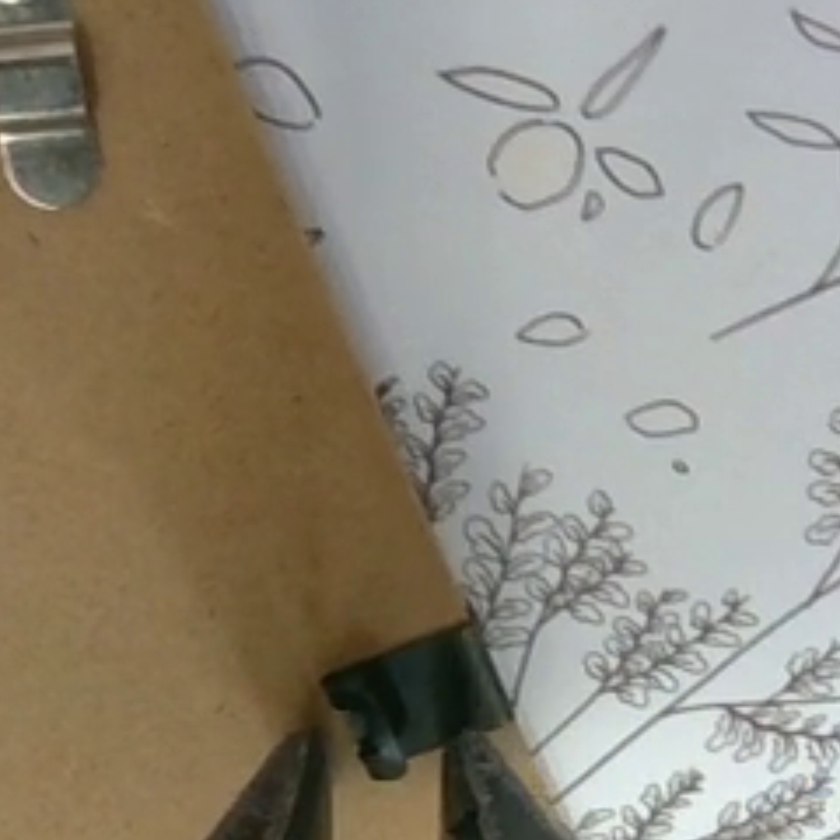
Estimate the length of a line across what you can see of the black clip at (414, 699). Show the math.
Physical span ≈ 1.7 cm
Edge pixels: (355, 730), (492, 661)
Span in the image = sqrt((492 - 355)^2 + (730 - 661)^2) = 153 px
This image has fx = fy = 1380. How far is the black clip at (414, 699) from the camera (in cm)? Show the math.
Distance from the camera = focal length * physical span / span in the image = 1380 * 1.7 / 153 = 15.3 cm
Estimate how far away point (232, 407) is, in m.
0.13
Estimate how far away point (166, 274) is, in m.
0.12
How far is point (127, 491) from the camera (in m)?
0.14
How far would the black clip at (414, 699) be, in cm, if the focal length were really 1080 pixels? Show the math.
Distance from the camera = focal length * physical span / span in the image = 1080 * 1.7 / 153 = 12.0 cm
